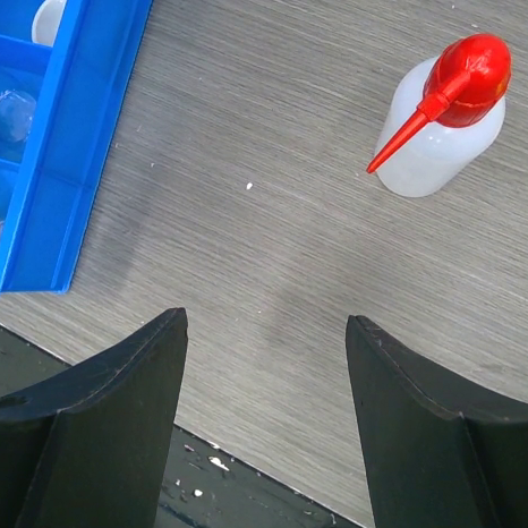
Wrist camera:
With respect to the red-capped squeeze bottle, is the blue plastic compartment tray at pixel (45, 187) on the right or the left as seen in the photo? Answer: Left.
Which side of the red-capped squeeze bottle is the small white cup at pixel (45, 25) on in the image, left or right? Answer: Left.
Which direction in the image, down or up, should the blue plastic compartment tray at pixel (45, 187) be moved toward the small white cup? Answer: Up.
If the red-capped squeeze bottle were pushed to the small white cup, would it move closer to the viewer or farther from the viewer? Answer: Farther.
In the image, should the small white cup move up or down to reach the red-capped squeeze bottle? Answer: Down.
